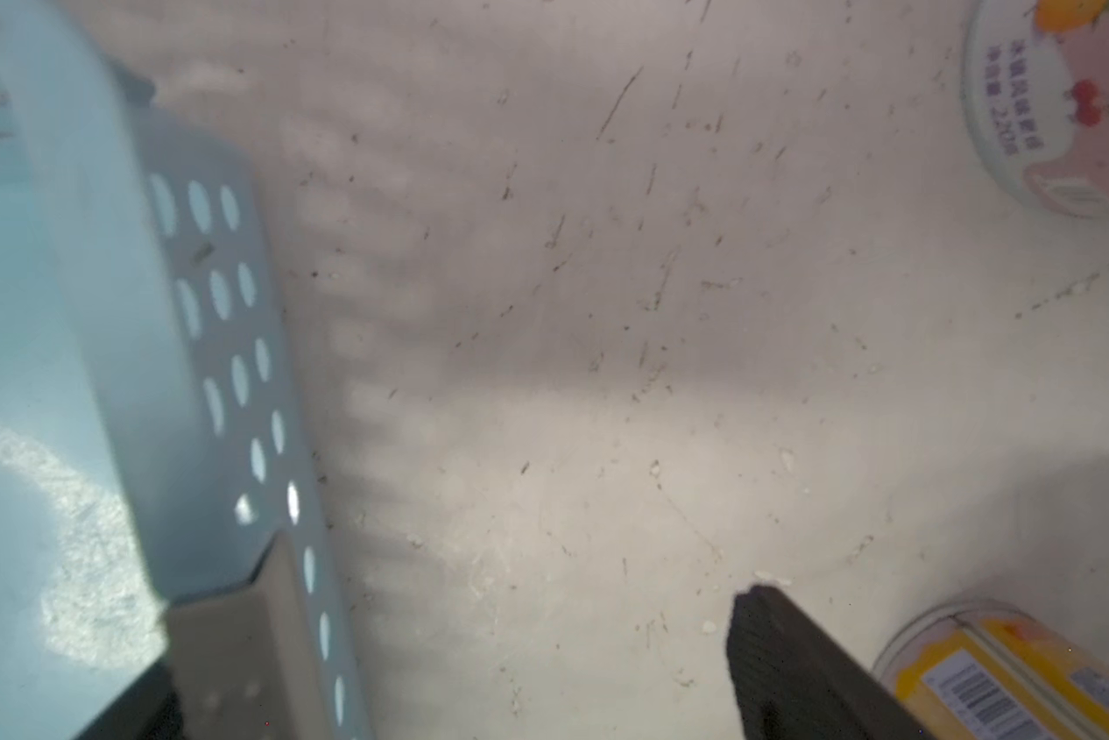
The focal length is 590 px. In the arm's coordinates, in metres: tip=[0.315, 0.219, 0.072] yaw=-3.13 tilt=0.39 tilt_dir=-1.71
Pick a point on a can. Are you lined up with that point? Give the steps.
Can: pixel (1043, 720)
Where the gripper would land: (483, 480)
Offset right in the picture ≈ 0.127 m
Offset up in the picture ≈ -0.044 m
Picture right, in the arm's axes = (cos(yaw), sin(yaw)) = (cos(-3.13), sin(-3.13)) = (-1.000, -0.012)
Picture up, in the arm's axes = (-sin(yaw), cos(yaw)) = (0.012, -1.000)
Move = offset right * picture right + offset up * picture up = 0.127 * (-1.000, -0.012) + (-0.044) * (0.012, -1.000) = (-0.128, 0.042) m
Goal = tip + move = (0.315, 0.219) + (-0.128, 0.042) = (0.187, 0.261) m
Length of the move = sqrt((-0.128)^2 + 0.042^2) = 0.135 m
Lined up (within 0.02 m)? 0.135 >= 0.02, so no
